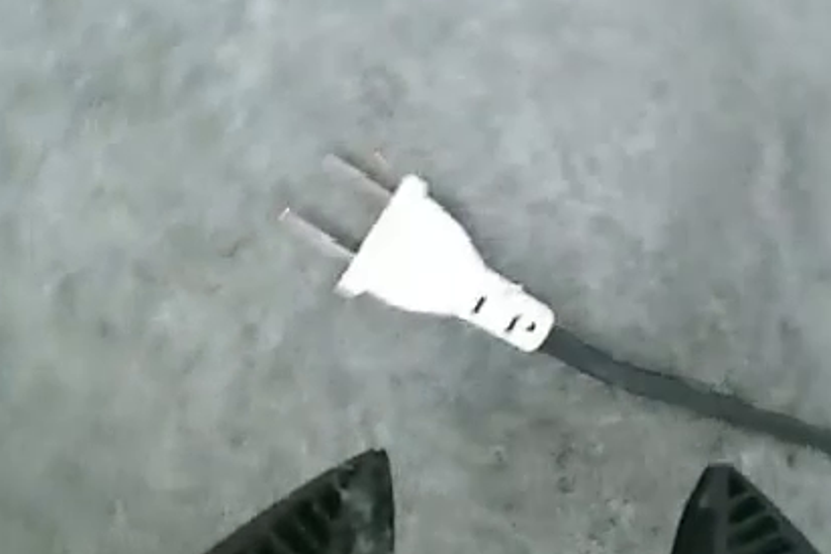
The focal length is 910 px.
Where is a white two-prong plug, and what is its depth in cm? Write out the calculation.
Location: (417, 261)
Edge pixels: (383, 302), (460, 226)
Apparent size = √((460 − 383)² + (302 − 226)²) = 108 px
True size ≈ 2.1 cm
Depth = focal length × true size ÷ apparent size = 910 × 2.1 ÷ 108 = 17.7 cm
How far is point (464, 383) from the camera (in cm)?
17.9
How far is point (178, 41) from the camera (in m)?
0.154
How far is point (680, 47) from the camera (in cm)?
17.4
